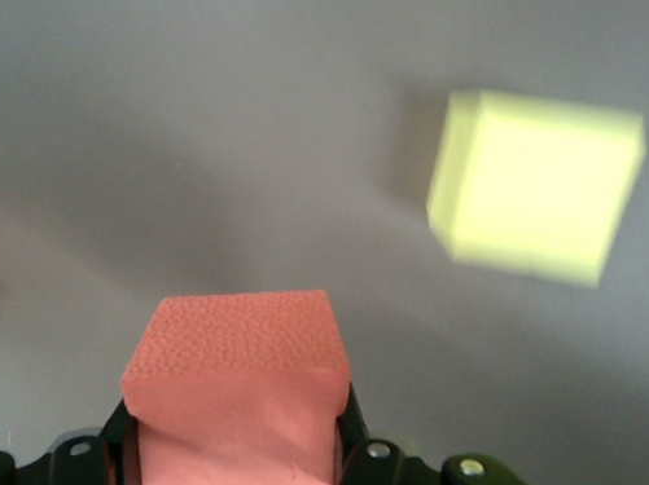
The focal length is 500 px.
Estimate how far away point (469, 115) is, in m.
0.23
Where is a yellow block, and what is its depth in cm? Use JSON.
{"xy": [535, 175], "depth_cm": 20.7}
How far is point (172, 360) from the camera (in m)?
0.14
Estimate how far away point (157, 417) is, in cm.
13.3
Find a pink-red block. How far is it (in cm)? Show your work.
Pixel: (236, 383)
Opposite edges: (132, 414), (340, 414)
Span in pixels = 340 - 132 = 208 px
Actual span ≈ 5.5 cm
Distance = focal length · actual span / span in pixels = 500 · 5.5 / 208 = 13.2 cm
